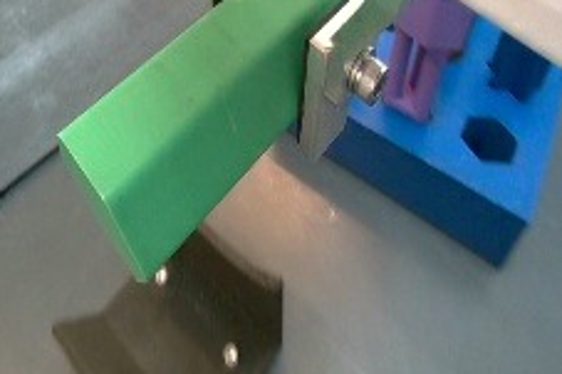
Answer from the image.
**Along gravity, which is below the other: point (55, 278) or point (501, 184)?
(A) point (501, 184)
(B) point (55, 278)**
(B)

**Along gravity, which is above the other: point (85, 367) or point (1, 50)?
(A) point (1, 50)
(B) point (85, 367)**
(A)

